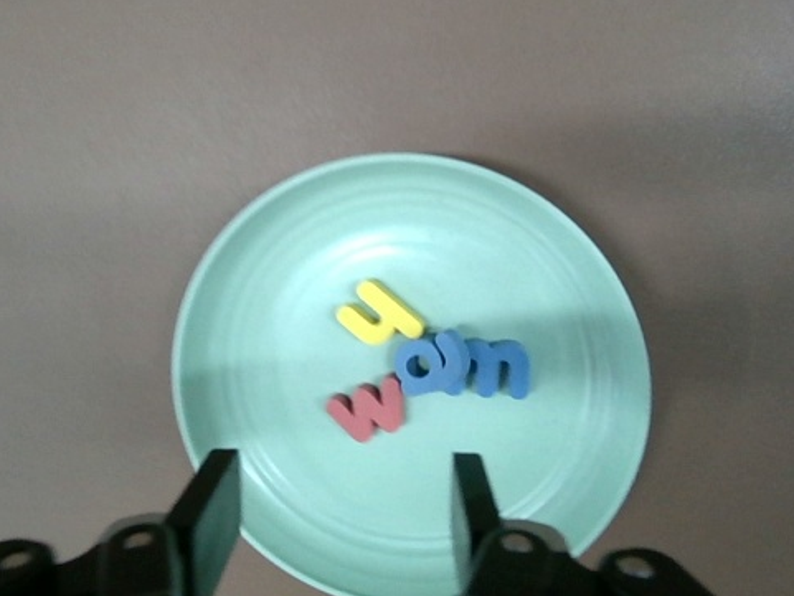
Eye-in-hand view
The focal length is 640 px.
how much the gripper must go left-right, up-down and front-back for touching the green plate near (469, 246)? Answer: Right: 1.8 inches, up: 2.3 inches, forward: 4.4 inches.
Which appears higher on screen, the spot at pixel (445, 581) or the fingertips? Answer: The fingertips.
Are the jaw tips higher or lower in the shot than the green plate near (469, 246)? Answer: Lower.
